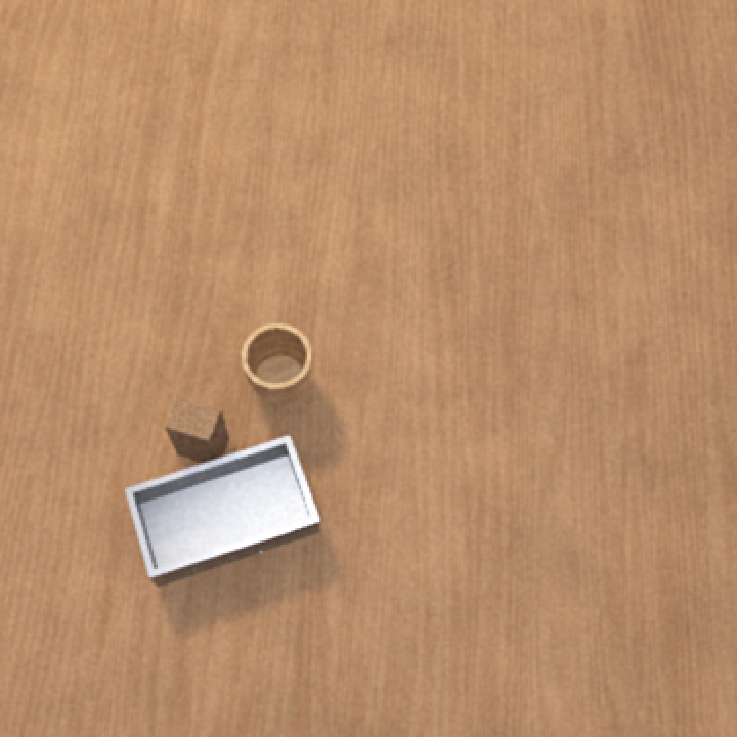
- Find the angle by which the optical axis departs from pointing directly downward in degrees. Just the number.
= 22
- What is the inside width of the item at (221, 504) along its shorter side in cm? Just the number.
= 5.9
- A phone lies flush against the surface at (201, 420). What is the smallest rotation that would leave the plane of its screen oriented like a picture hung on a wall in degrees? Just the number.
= 89
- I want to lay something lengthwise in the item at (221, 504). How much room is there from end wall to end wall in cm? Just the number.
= 11.6
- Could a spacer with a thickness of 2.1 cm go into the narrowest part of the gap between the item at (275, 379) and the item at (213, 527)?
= yep
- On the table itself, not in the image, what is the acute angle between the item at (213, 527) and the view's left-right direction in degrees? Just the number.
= 20
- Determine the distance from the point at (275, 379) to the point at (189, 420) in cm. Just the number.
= 9.7
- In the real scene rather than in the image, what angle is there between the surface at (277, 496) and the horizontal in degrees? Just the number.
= 0
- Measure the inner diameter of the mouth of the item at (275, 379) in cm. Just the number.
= 4.5
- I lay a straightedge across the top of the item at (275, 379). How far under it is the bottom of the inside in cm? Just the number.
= 4.4
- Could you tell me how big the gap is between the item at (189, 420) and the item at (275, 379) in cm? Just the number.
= 3.4
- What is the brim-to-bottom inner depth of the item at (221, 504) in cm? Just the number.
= 3.1
